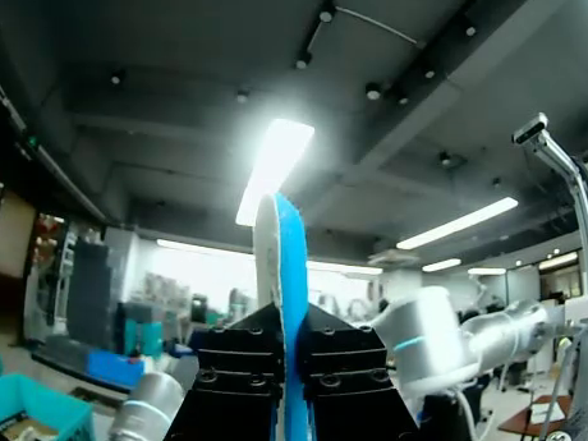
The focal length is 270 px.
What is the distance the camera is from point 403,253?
15.946 feet

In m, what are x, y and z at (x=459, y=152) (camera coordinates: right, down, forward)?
(1.839, -0.730, 2.532)

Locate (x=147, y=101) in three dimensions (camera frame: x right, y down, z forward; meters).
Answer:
(-1.488, -1.191, 2.263)

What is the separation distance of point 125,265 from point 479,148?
5.78 m

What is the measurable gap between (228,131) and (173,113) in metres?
0.59

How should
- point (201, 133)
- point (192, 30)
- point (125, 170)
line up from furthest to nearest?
1. point (125, 170)
2. point (201, 133)
3. point (192, 30)

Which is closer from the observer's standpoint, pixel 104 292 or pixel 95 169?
pixel 104 292

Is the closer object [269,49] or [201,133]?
[269,49]

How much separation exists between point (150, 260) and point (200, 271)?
1.04 meters

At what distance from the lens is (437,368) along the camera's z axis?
1.077 feet

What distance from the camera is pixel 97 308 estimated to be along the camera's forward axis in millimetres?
1343

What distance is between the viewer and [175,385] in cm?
39.8

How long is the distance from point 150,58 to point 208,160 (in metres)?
1.48

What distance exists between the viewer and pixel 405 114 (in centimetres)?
185.5

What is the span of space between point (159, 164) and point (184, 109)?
1.19 m

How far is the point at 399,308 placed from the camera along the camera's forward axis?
1.301 ft

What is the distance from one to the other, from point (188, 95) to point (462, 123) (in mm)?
2635

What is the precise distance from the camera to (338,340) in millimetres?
85

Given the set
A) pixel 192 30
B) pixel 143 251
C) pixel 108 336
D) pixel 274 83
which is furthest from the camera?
pixel 143 251

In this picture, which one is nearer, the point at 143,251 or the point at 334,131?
the point at 334,131

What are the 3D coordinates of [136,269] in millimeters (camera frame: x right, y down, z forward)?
(-3026, 965, 4520)

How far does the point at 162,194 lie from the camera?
4.05m

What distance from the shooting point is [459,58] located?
50.00 inches
